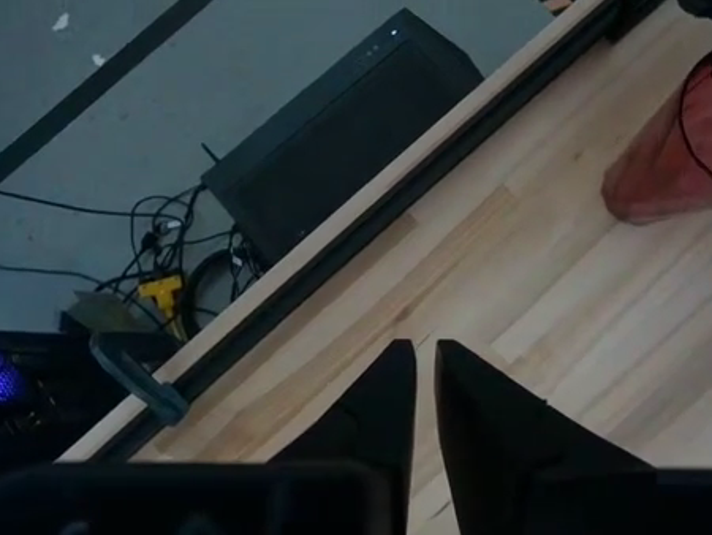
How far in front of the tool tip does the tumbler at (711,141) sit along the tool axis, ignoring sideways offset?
Around 7.6 inches
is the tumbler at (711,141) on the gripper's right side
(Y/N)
Y
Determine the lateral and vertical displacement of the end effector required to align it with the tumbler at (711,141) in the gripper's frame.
Right: 6.7 inches, up: 1.2 inches
